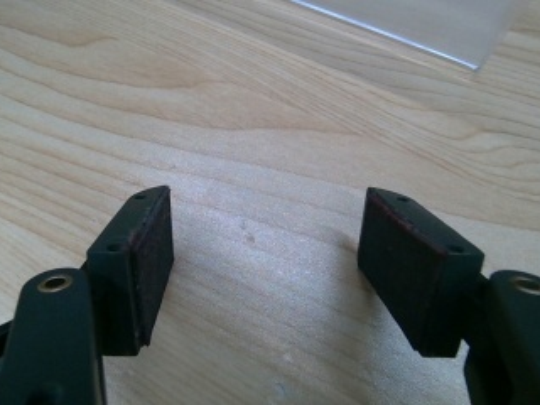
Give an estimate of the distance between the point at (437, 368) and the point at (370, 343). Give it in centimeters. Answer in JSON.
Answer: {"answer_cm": 1.8}
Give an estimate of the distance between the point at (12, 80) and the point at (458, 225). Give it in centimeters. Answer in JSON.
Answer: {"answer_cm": 17.4}
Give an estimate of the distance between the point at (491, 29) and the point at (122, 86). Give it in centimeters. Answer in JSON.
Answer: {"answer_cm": 16.3}
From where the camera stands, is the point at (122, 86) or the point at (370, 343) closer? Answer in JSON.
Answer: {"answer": "point at (370, 343)"}
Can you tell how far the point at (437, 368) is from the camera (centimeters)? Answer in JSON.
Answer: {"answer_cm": 10.2}
